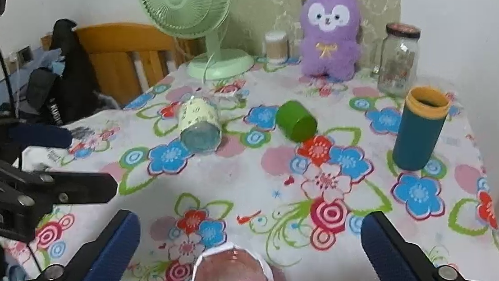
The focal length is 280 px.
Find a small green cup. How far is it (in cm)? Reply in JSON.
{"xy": [295, 122], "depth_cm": 39.2}
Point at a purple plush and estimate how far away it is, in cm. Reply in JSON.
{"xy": [331, 11], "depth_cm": 53.0}
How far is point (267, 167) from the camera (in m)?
0.380
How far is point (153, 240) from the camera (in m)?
0.296
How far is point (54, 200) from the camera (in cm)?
10.5
